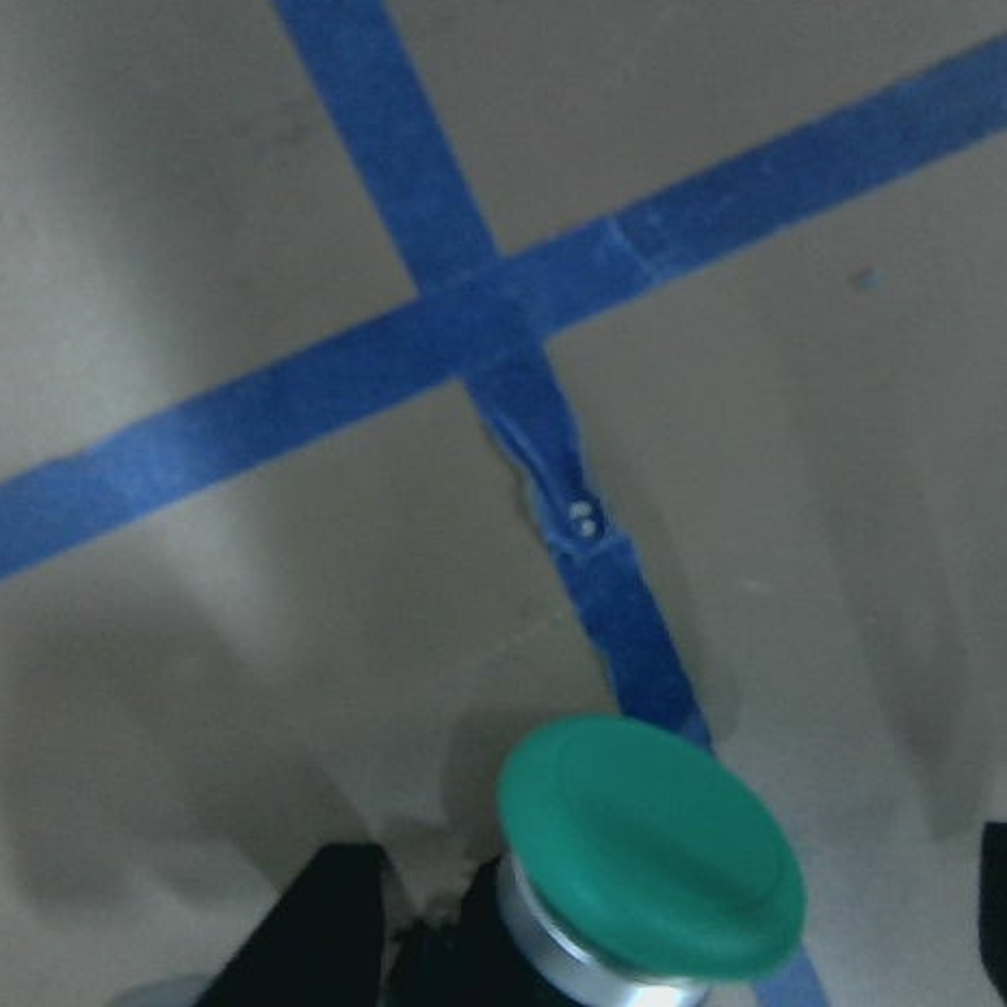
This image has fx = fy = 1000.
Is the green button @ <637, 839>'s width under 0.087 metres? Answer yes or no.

Yes.

